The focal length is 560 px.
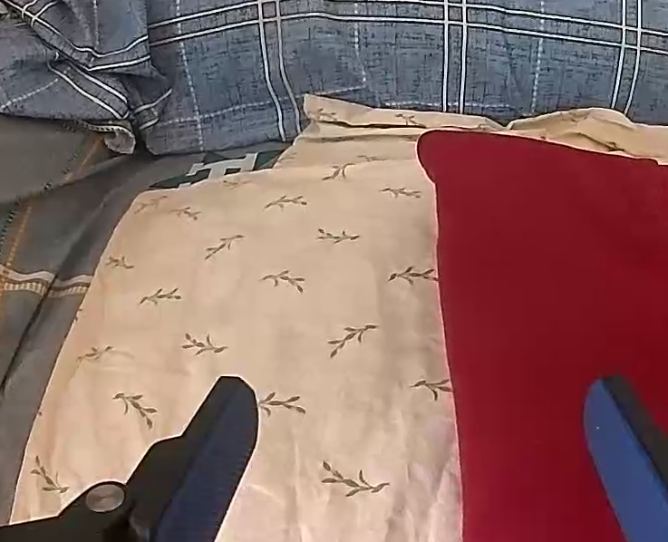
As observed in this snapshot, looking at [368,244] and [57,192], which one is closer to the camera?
[368,244]

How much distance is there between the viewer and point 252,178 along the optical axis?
389 mm

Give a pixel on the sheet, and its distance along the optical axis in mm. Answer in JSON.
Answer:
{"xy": [285, 333], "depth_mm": 269}

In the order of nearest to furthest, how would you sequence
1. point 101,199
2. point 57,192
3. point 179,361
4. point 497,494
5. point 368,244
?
point 497,494 < point 179,361 < point 368,244 < point 57,192 < point 101,199

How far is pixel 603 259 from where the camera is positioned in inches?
7.93

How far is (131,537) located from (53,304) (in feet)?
0.957

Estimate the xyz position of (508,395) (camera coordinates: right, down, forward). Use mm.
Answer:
(55, 41, 173)

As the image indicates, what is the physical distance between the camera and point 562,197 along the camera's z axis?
0.228 meters

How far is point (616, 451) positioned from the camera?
9.0 centimetres

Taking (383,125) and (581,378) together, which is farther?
(383,125)

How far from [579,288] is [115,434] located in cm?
20.6

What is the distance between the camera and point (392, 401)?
232 millimetres

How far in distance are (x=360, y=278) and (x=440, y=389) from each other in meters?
0.081

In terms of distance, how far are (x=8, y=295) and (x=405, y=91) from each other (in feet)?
1.083

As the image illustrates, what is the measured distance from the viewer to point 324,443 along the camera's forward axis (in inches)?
8.63

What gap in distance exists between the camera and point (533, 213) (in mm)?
223

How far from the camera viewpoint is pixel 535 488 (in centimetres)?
14.9

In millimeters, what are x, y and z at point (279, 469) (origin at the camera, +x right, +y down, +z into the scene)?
(-23, 78, 212)
